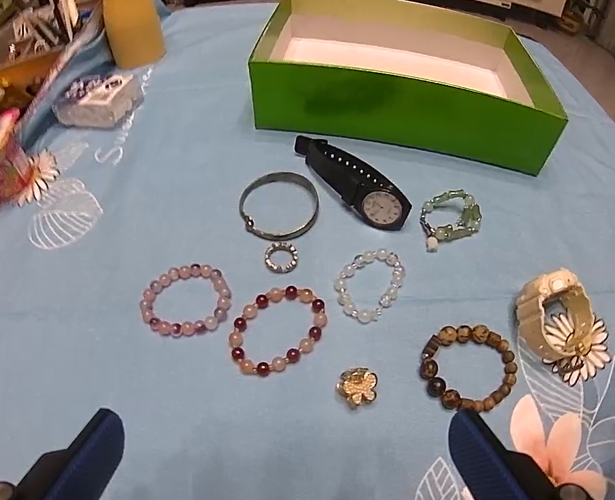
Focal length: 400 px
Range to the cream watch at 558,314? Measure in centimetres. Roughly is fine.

25 cm.

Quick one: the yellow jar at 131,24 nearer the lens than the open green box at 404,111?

Nope.

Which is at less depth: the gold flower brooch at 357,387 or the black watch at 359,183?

The gold flower brooch.

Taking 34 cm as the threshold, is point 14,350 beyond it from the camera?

Nope.

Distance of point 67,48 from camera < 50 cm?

Yep.

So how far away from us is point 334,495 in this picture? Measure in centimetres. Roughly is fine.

18 cm.

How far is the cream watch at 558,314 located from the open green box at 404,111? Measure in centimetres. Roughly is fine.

20 cm.

